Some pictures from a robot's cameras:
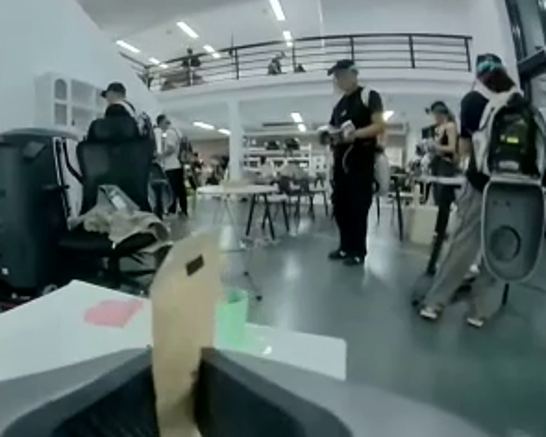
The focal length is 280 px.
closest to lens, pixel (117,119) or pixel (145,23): Pixel (117,119)
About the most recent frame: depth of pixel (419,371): 1.18 meters
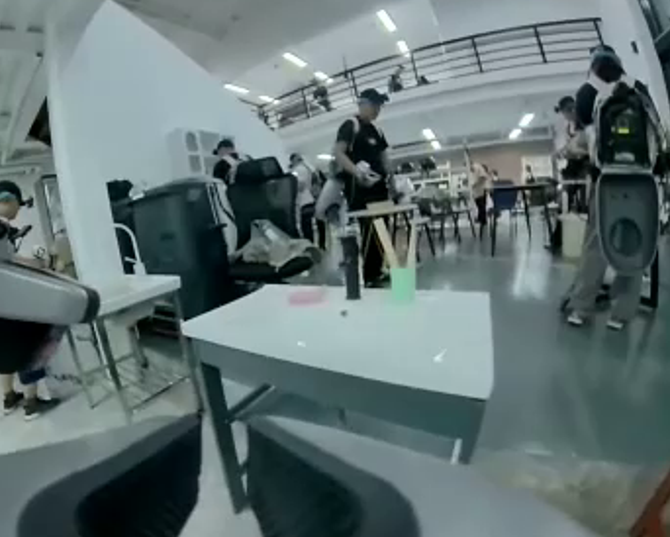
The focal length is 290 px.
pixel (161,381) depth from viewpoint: 1.48 meters
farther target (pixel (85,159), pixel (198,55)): Pixel (198,55)
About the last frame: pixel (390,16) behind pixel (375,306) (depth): 5.13 meters
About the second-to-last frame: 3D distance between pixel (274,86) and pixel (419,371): 5.77 meters
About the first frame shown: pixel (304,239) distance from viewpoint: 3.15 meters
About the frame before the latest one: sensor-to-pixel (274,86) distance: 5.75 meters
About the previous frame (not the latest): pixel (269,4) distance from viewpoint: 6.12 meters
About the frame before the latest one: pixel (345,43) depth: 5.58 meters
